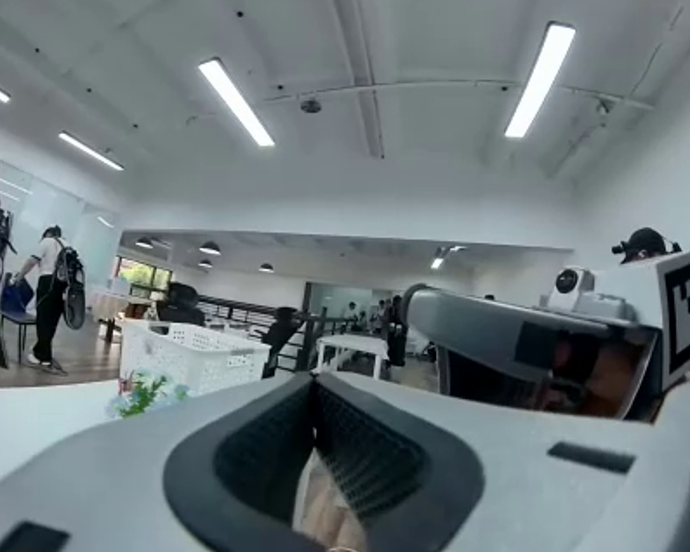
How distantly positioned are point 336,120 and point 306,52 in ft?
3.435

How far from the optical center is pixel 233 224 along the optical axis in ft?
13.118

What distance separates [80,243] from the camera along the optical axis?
3.676 m

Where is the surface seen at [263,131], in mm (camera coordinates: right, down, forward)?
(-839, -1525, 2407)

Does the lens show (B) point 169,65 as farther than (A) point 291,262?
No

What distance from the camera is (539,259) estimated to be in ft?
15.067

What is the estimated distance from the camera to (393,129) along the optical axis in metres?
3.090

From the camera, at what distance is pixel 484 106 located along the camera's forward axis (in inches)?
99.83

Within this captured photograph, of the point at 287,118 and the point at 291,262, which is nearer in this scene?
the point at 287,118

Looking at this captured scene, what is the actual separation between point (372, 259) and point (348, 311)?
1.222 meters

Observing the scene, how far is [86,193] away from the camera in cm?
351.5

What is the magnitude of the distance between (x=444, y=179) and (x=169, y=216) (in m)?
4.881

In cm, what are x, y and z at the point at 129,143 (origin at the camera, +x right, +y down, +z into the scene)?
(-409.6, -249.5, 362.9)

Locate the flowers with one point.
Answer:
[141, 398]

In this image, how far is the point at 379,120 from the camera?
9.546 ft

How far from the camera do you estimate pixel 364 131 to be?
313.6 cm

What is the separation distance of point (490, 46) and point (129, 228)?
676.0 centimetres
